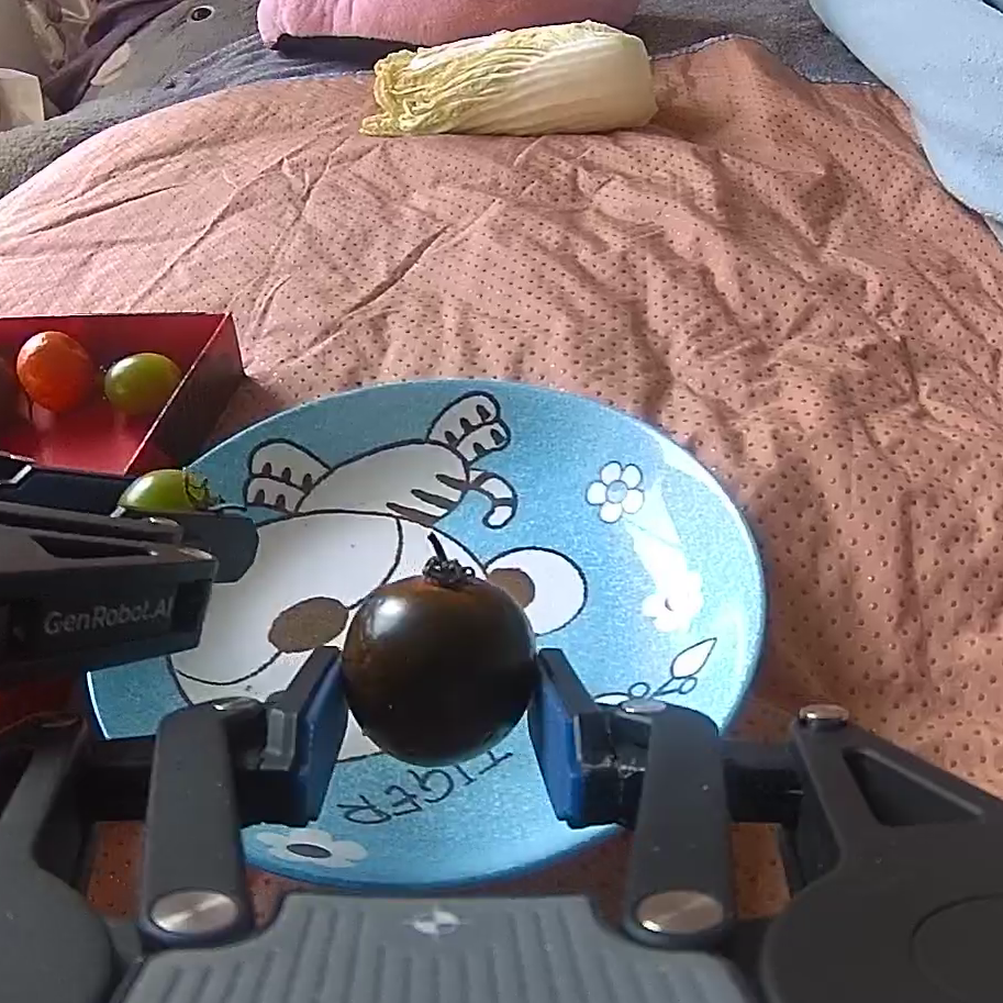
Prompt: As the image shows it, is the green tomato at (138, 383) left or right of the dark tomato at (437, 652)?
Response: left

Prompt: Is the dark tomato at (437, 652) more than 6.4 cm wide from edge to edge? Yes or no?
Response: no

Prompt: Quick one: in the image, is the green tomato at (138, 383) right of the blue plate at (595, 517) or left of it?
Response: left

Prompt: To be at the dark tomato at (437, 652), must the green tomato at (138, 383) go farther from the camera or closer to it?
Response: closer

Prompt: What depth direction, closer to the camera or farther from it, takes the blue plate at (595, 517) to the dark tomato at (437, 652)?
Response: closer

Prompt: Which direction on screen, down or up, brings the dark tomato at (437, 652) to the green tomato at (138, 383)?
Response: up

